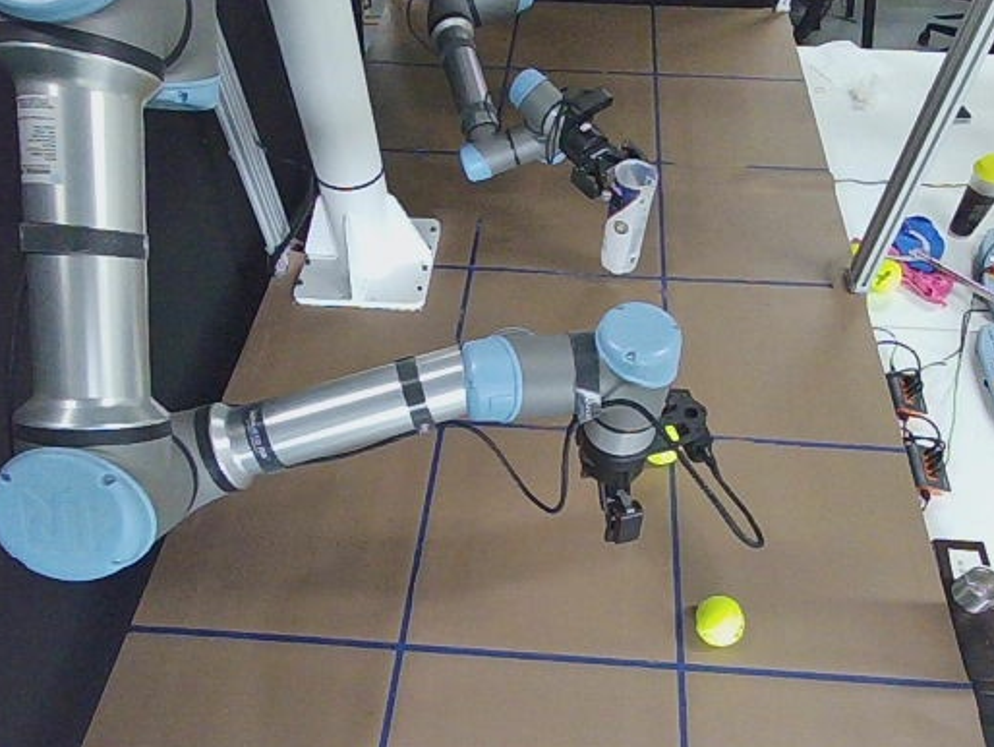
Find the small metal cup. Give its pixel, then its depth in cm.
(975, 589), 108.1 cm
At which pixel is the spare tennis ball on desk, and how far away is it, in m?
(888, 273), 1.549 m
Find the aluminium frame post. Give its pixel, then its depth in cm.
(983, 28), 101.9 cm
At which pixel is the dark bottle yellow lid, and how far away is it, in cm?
(991, 173), 156.3 cm
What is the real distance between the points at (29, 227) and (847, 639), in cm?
106.4
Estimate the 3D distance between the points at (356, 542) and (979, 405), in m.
1.21
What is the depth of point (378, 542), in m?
1.12
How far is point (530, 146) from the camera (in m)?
1.42
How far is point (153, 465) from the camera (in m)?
0.61
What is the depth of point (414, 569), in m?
1.09
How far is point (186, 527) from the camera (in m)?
1.12
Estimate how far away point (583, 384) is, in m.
0.62
